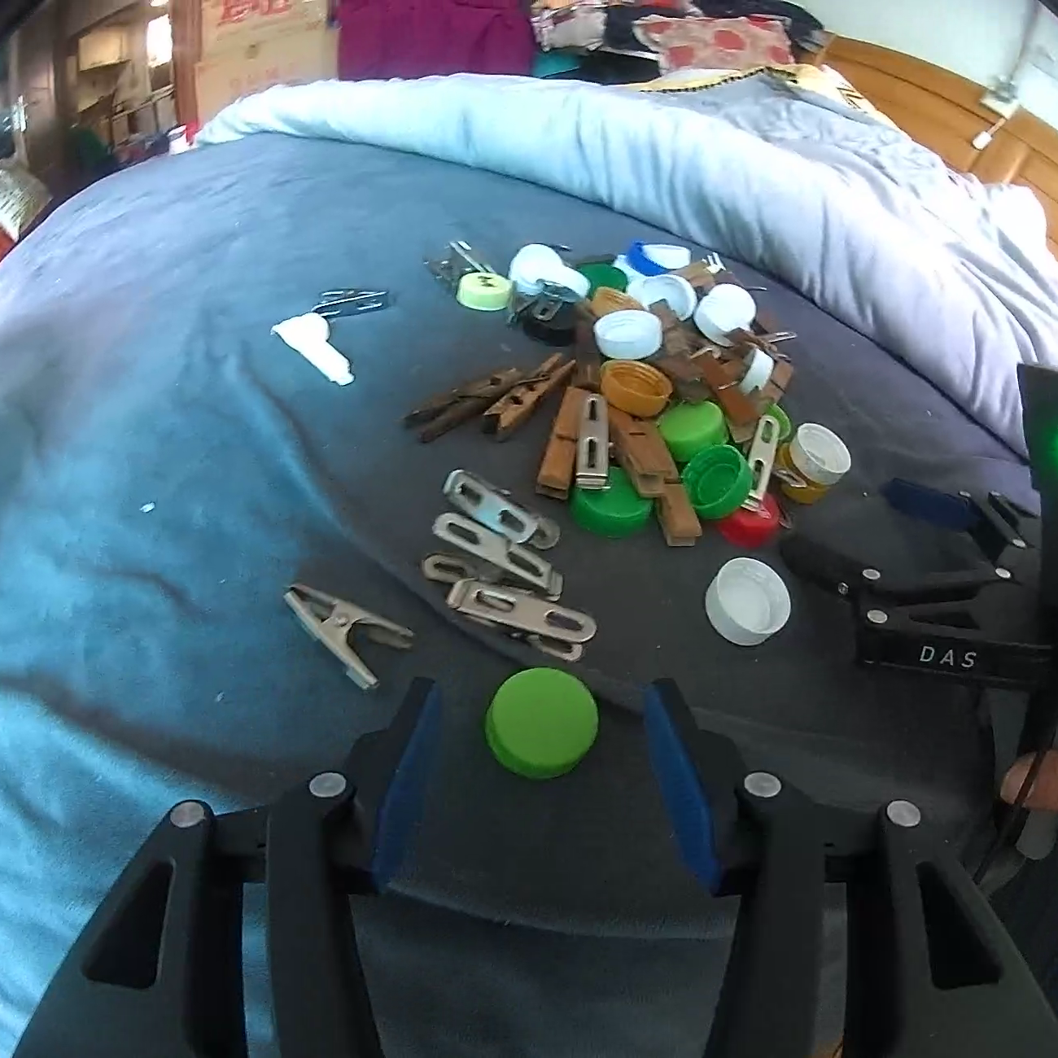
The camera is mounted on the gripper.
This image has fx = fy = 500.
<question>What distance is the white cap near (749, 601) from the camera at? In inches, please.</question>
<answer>6.5 inches</answer>
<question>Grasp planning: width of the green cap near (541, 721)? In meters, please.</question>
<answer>0.029 meters</answer>
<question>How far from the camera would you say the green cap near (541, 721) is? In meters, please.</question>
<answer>0.124 meters</answer>
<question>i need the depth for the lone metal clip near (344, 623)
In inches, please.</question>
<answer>5.2 inches</answer>
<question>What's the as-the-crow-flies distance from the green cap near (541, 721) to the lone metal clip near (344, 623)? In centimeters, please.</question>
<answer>6.1 centimeters</answer>
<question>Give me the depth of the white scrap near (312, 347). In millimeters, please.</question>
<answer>206 millimeters</answer>
